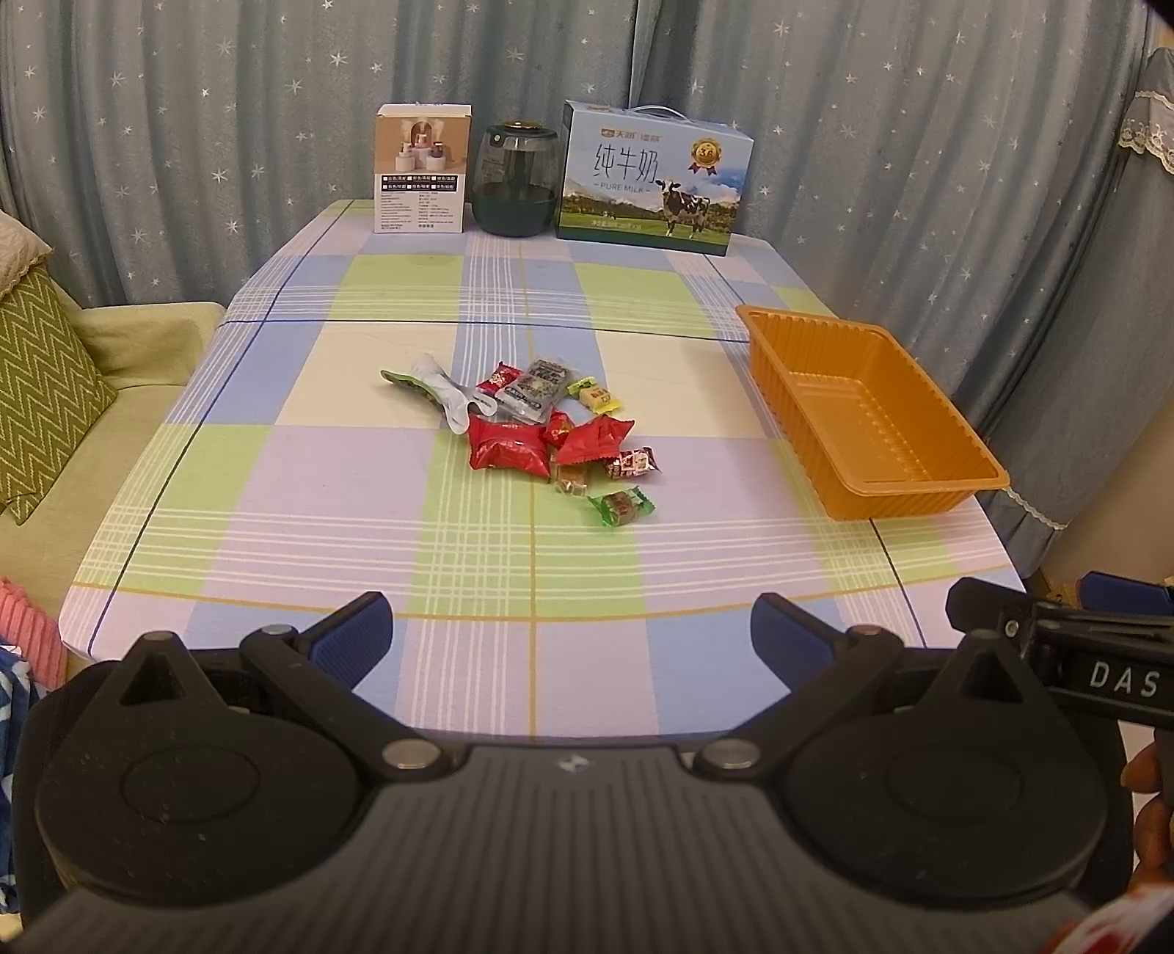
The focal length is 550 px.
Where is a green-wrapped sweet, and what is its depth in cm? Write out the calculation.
Pixel: (620, 506)
Opposite edges: (598, 512), (651, 502)
Span in the image = sqrt((651 - 598)^2 + (512 - 502)^2) = 54 px
True span: about 3.9 cm
Depth = focal length * true span / span in the image = 550 * 3.9 / 54 = 39.7 cm
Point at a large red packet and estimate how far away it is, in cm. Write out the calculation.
Pixel: (508, 447)
Opposite edges: (468, 439), (547, 451)
Span in the image = sqrt((547 - 468)^2 + (451 - 439)^2) = 80 px
True span: about 6.0 cm
Depth = focal length * true span / span in the image = 550 * 6.0 / 80 = 41.2 cm
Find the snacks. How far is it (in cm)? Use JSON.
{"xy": [547, 433], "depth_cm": 41.7}
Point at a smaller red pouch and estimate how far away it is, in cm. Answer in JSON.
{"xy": [596, 439], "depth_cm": 40.0}
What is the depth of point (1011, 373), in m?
1.186
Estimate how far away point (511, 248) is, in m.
0.725
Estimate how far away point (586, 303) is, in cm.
62.9
